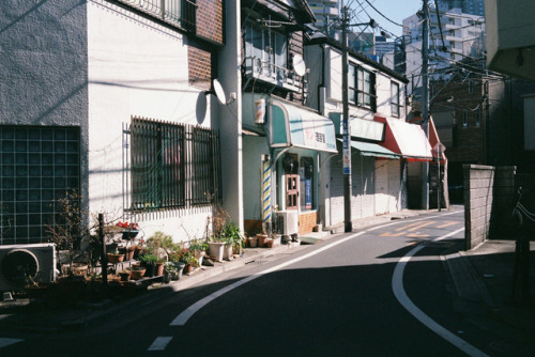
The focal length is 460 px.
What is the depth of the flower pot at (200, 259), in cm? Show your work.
Edges: (203, 250), (198, 266)
Physical span: about 40.1 cm
Span in pixels = sqrt((203 - 198)^2 + (266 - 250)^2) = 17 px
Distance = focal length * physical span / span in pixels = 460 * 40.1 / 17 = 1085.1 cm
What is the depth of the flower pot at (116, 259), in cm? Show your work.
Edges: (107, 257), (124, 258)
Physical span: about 33.5 cm
Span in pixels = sqrt((124 - 107)^2 + (258 - 257)^2) = 17 px
Distance = focal length * physical span / span in pixels = 460 * 33.5 / 17 = 906.5 cm
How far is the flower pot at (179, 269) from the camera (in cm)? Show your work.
Edges: (179, 261), (178, 279)
Physical span: about 38.4 cm
Span in pixels = sqrt((179 - 178)^2 + (279 - 261)^2) = 18 px
Distance = focal length * physical span / span in pixels = 460 * 38.4 / 18 = 981.3 cm
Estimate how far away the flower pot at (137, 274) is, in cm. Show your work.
Edges: (129, 273), (144, 273)
Physical span: about 29.9 cm
Span in pixels = 144 - 129 = 15 px
Distance = focal length * physical span / span in pixels = 460 * 29.9 / 15 = 916.9 cm
